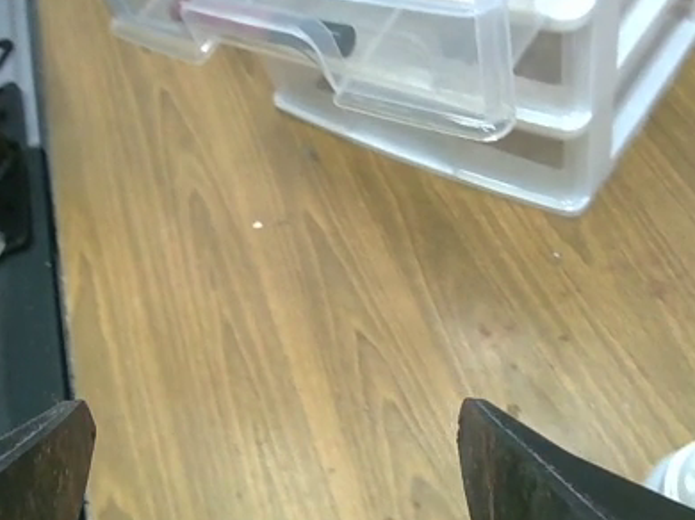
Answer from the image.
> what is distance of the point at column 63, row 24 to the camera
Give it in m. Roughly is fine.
It's 0.67 metres away.
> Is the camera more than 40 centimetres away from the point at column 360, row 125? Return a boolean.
True
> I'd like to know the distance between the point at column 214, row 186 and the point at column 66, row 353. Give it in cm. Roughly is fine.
About 15 centimetres.
